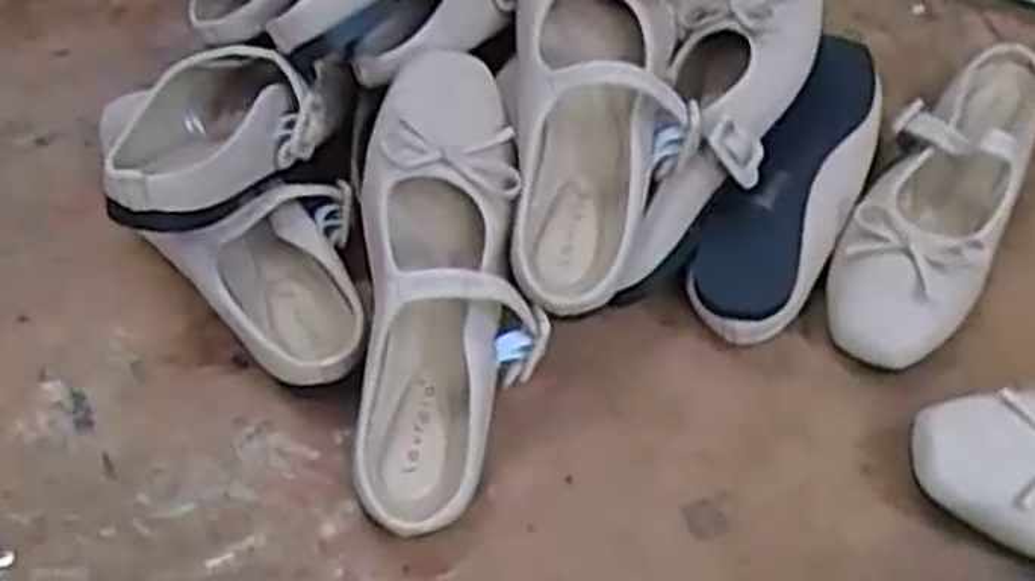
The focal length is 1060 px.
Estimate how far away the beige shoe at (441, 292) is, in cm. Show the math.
Edges: (459, 50), (447, 525)
True size across the view ≈ 23.6 cm
Size in the image = √((459 − 447)² + (525 − 50)²) = 475 px
Depth = focal length × true size ÷ size in the image = 1060 × 23.6 ÷ 475 = 52.7 cm
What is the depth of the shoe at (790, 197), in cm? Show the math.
Edges: (865, 47), (715, 333)
True size across the view ≈ 18.4 cm
Size in the image = √((865 − 715)² + (333 − 47)²) = 323 px
Depth = focal length × true size ÷ size in the image = 1060 × 18.4 ÷ 323 = 60.4 cm
